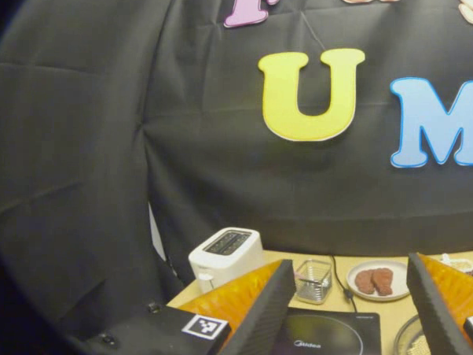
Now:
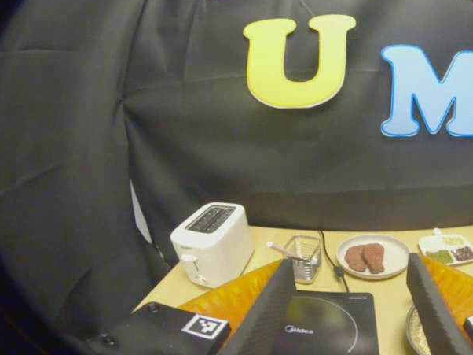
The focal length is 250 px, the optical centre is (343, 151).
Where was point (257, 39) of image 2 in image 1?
[271, 73]
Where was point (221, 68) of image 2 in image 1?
[237, 100]
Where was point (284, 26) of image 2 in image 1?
[296, 60]
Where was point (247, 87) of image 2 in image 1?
[263, 120]
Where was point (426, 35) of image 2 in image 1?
[432, 65]
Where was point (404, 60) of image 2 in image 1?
[412, 92]
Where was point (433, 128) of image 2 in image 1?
[441, 159]
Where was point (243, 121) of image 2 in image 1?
[259, 151]
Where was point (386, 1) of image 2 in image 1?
[393, 33]
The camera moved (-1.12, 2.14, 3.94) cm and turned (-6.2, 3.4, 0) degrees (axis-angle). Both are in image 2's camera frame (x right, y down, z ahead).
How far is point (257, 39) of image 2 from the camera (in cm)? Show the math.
Match in image 1: (271, 73)
Lens distortion: too large to triangulate
Depth by eye ~ 67.8 cm
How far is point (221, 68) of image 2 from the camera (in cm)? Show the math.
Match in image 1: (237, 100)
Lens distortion: too large to triangulate
Depth by eye ~ 69.5 cm
